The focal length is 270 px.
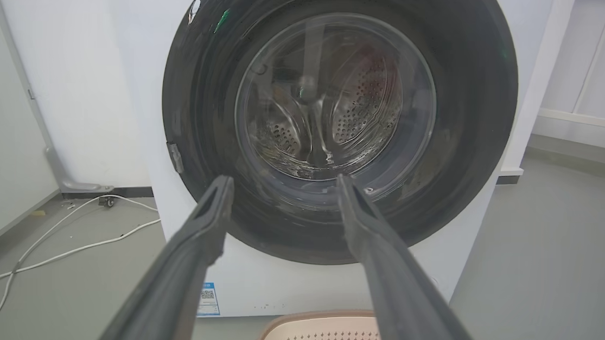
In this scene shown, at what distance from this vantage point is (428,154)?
1.395 ft

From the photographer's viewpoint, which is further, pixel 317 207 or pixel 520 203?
pixel 520 203

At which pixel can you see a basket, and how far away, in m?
[314,339], 0.510 m

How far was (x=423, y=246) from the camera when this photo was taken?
1.787 ft

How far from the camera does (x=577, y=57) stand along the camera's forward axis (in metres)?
1.270

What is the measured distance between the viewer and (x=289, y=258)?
484mm

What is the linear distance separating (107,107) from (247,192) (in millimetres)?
849

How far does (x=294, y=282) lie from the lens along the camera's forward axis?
569 mm

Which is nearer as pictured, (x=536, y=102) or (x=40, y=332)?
(x=40, y=332)

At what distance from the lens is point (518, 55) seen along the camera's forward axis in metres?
0.388

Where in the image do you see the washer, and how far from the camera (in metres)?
(271, 288), 0.572 metres

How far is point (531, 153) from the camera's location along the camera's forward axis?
4.868 ft

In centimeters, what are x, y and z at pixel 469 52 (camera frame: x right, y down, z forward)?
(21.9, -15.4, 34.7)

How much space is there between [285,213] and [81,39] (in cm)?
95.8

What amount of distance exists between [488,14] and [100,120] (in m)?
1.183

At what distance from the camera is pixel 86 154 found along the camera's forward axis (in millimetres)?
1015

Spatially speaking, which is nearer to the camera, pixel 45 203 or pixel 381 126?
pixel 381 126

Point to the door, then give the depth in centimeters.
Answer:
(466,115), 38.6 centimeters

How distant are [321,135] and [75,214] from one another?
3.696 ft

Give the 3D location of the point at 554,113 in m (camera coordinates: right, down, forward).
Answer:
(1.372, -0.311, 1.437)
